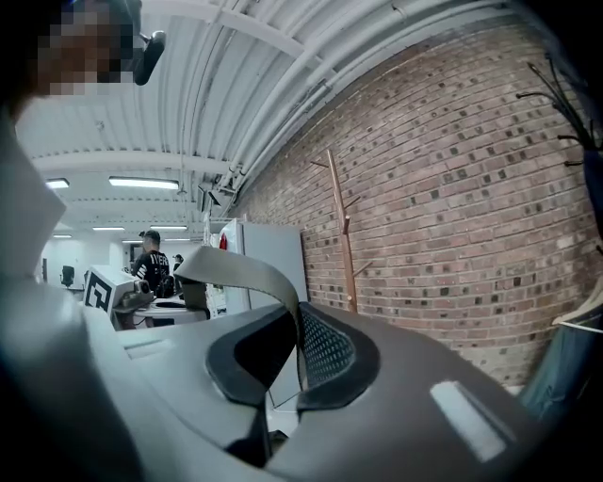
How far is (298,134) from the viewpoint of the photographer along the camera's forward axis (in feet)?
4.30

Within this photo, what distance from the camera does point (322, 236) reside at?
3.562ft

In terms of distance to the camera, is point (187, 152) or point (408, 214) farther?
point (187, 152)

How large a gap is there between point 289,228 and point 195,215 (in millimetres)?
3650

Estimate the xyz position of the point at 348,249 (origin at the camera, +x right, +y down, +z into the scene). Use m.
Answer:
(0.183, 0.049, 0.547)

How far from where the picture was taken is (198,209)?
9.930 feet

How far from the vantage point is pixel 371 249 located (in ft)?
2.60

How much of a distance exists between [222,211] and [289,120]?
286.4cm

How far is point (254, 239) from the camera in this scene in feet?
3.00

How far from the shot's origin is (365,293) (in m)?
0.81

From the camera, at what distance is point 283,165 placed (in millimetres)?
1516

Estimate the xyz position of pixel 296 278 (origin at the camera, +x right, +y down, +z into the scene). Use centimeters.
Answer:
(-4.4, 32.5, 108.2)

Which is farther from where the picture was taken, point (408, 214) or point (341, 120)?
point (341, 120)

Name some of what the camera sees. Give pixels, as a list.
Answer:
- strap [240, 272]

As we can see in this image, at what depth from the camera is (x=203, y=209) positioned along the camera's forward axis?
9.738 ft

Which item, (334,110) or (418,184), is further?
(334,110)

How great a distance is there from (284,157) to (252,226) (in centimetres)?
103.7

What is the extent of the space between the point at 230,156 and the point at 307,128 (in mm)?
1469
